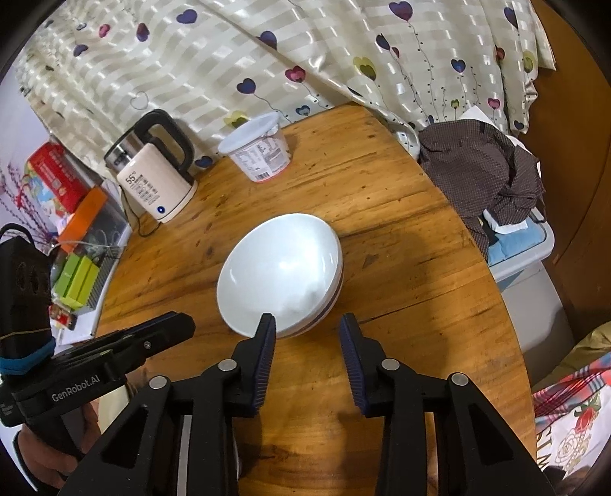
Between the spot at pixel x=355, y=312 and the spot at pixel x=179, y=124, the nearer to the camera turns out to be the spot at pixel x=355, y=312.
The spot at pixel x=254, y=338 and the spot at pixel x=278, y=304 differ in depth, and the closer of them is the spot at pixel x=254, y=338.
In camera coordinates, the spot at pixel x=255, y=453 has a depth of 155 mm.
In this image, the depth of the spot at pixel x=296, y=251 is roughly 213 mm.
